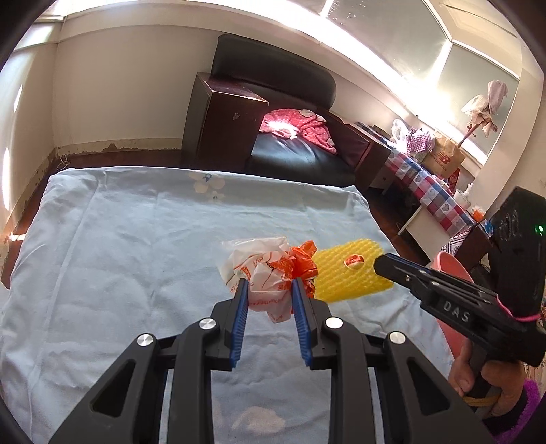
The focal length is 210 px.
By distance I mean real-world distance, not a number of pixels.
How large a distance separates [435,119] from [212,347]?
2551 mm

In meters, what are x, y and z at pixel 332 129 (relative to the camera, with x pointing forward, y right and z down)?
(1.042, 0.343, -0.575)

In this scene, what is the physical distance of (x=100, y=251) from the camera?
0.497 feet

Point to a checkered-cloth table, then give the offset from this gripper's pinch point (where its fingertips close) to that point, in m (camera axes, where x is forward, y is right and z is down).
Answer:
(430, 184), offset (1.011, 1.120, -0.368)

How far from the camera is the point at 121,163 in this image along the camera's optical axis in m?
0.955

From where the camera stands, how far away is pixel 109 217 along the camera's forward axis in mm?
179

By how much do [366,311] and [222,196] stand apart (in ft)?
0.744

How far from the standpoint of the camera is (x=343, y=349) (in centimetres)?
6.4

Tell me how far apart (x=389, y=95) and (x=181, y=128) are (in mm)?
1763

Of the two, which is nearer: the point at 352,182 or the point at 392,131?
the point at 352,182

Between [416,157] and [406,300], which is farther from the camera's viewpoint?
[416,157]

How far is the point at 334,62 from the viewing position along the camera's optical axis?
41.05 inches

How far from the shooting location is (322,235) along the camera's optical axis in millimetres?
284

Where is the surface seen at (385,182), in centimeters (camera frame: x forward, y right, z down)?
(180.7, 112.2, -48.4)

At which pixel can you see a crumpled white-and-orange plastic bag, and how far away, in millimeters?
[270, 273], 123 millimeters

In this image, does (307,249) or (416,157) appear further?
(416,157)

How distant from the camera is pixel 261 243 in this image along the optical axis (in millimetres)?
134

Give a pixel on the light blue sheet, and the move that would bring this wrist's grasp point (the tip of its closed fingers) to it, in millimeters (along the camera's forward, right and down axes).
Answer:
(137, 246), offset (43, -129, -21)

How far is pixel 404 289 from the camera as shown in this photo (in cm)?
26.2

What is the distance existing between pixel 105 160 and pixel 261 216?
126.4 centimetres
